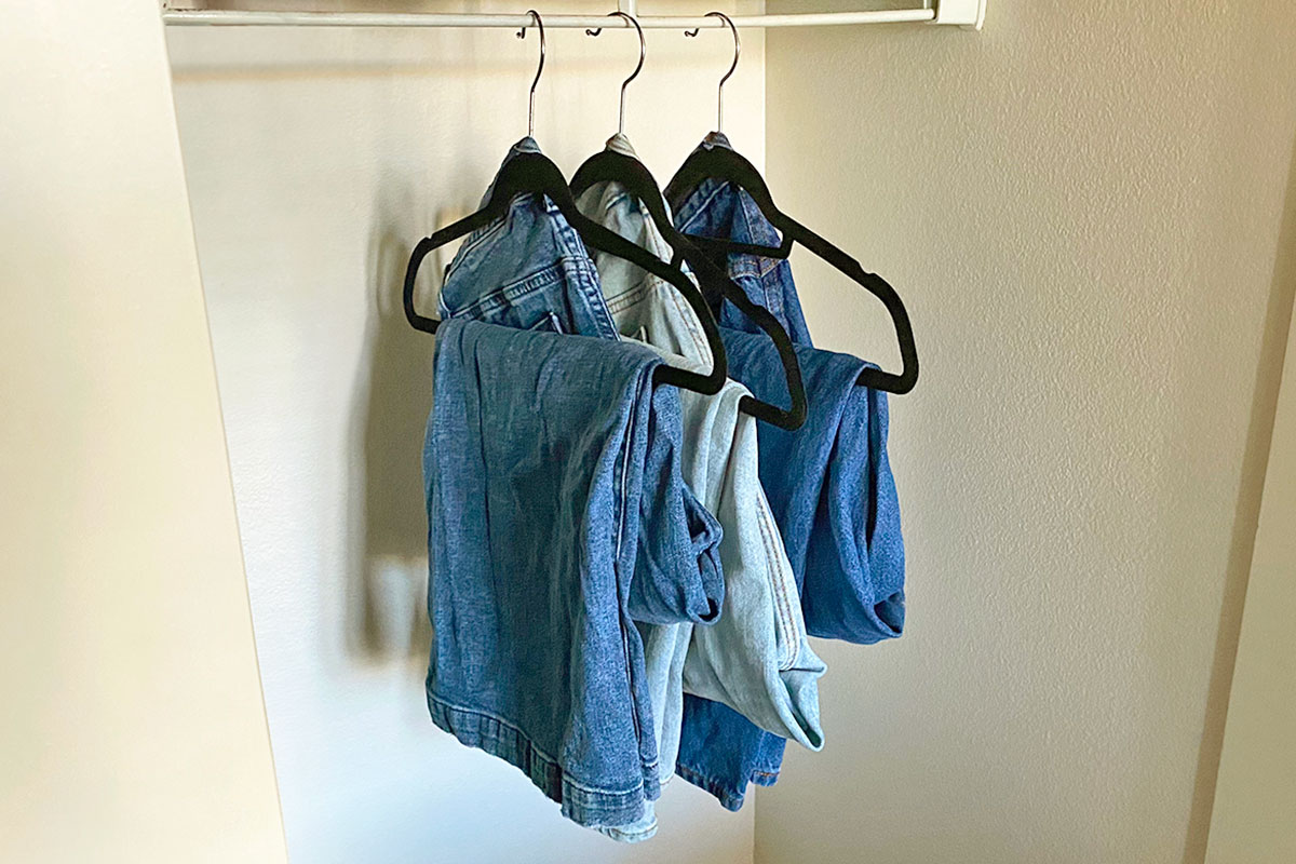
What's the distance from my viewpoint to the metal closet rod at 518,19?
177.0 cm
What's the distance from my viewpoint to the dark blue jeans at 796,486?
181.7 cm
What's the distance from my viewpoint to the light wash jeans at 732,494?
170.8 cm
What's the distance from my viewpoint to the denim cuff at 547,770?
178.6 cm
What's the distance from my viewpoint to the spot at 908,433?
220.3 cm
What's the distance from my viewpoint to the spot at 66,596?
113.0 cm
